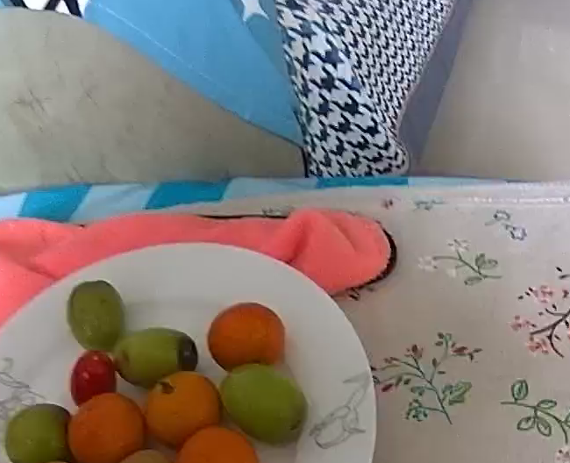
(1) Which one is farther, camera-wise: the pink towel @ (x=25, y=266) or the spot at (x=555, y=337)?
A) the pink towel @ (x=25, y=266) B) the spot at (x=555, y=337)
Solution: A
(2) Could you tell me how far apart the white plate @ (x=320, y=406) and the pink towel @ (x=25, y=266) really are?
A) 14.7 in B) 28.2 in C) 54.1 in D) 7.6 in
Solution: D
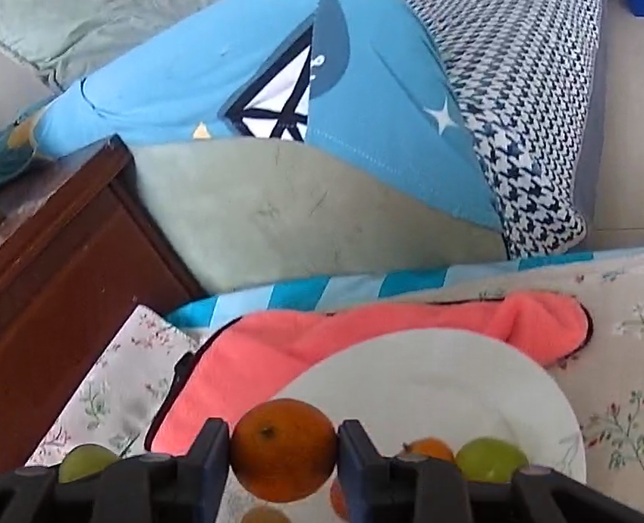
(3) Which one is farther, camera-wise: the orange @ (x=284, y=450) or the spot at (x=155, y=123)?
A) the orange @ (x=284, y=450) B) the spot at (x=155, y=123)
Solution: B
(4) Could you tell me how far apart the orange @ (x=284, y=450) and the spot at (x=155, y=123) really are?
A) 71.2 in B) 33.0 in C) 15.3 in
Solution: C
